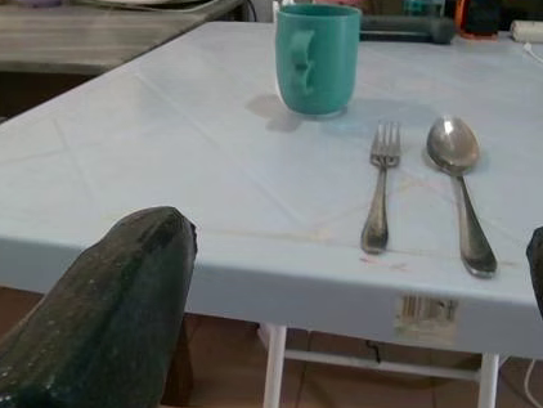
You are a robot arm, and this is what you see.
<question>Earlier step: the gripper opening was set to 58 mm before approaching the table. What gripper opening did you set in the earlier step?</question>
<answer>58 mm</answer>
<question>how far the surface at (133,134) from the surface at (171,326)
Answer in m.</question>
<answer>about 0.401 m</answer>
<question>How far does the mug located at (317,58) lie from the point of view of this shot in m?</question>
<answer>about 0.451 m</answer>
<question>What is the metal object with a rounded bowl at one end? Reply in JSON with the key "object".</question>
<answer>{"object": "spoon"}</answer>
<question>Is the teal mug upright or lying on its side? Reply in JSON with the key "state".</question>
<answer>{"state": "upright"}</answer>
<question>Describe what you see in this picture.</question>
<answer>A mug, a fork and a spoon rest on a pale table, with dark gripper fingers at the edges of the view and some other items in the background.</answer>
